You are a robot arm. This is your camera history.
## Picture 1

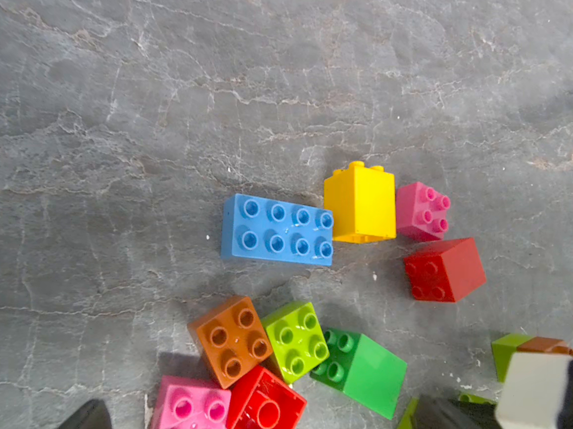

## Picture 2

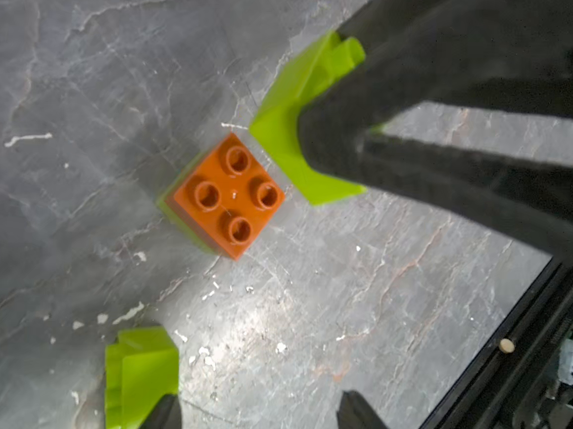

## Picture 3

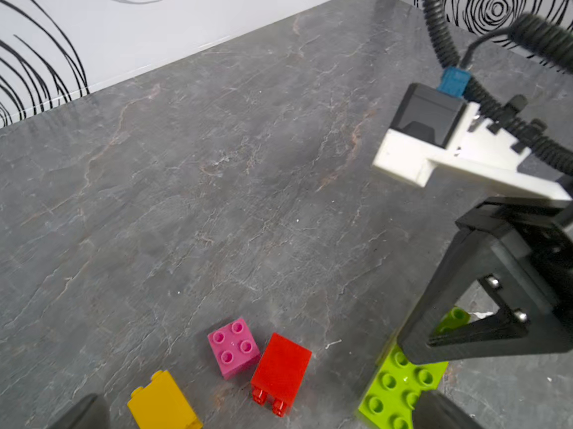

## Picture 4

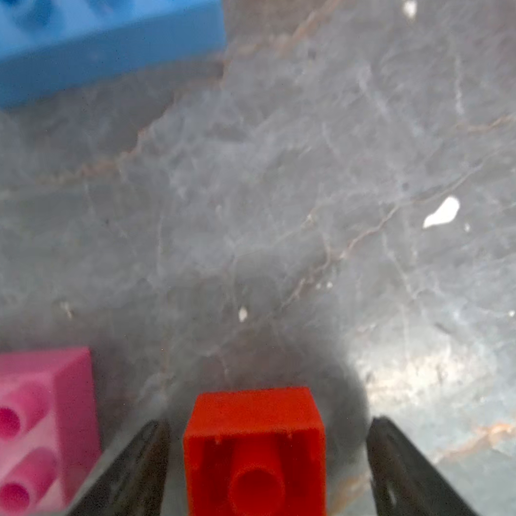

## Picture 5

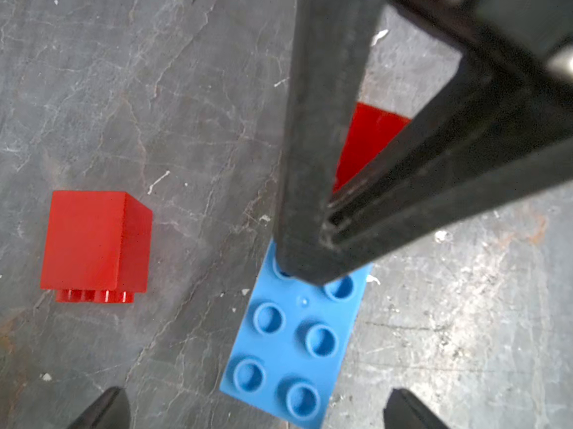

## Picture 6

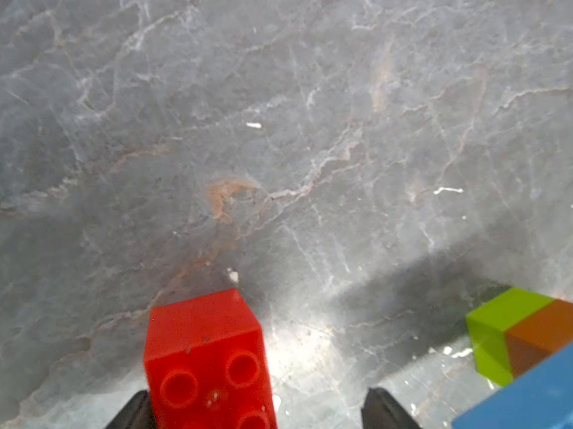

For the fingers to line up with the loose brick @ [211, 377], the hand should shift 13 mm left.
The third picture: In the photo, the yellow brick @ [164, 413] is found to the left of the gripper.
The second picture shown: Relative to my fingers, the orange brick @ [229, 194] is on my left.
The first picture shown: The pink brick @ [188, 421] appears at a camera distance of 152 mm.
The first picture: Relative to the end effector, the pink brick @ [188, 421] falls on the left.
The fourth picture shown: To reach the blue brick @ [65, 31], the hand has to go left.
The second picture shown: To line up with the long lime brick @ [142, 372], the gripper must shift left.
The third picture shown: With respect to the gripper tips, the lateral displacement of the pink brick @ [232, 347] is 20 mm left.
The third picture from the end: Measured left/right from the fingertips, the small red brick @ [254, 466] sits 3 mm left.
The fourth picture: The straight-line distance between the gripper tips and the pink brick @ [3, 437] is 64 mm.
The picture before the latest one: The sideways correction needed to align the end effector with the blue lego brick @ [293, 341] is 10 mm right.
